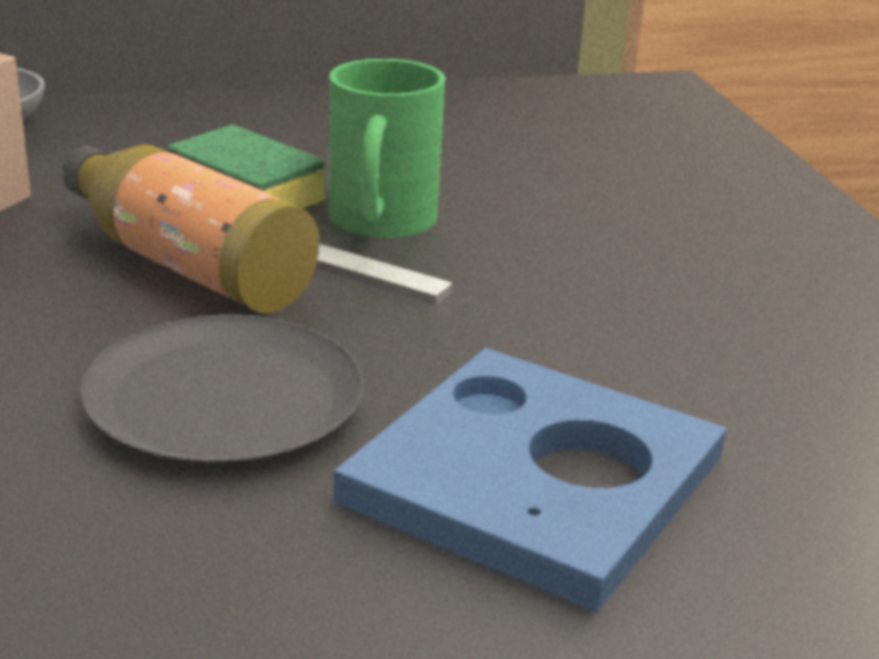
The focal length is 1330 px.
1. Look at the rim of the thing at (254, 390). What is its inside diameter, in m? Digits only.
0.132
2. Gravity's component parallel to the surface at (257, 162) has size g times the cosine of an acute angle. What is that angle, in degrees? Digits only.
90
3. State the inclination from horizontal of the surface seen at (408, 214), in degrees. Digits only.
90
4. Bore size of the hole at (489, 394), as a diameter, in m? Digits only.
0.035
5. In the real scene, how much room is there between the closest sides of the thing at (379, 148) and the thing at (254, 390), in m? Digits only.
0.107
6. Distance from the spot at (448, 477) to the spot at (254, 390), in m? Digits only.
0.127
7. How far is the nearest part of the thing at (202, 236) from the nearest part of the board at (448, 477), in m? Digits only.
0.122
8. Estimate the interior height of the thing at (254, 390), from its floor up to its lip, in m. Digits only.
0.008
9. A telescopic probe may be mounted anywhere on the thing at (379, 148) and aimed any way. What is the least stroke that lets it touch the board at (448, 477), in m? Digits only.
0.142
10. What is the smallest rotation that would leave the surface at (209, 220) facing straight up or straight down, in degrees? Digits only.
48
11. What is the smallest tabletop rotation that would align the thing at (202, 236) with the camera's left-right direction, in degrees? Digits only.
41
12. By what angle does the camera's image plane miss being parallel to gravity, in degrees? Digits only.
28
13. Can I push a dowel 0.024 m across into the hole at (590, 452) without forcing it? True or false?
True.
